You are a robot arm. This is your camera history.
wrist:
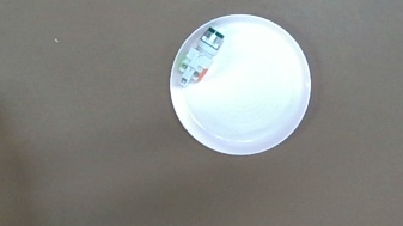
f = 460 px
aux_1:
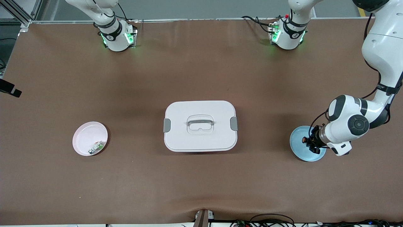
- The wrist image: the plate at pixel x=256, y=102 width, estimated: 185 mm
